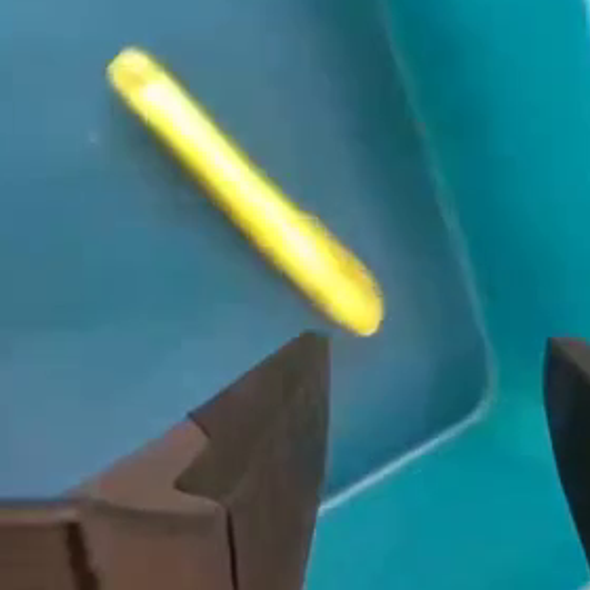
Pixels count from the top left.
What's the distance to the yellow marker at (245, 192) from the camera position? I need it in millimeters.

~155 millimeters

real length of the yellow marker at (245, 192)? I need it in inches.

~3 inches

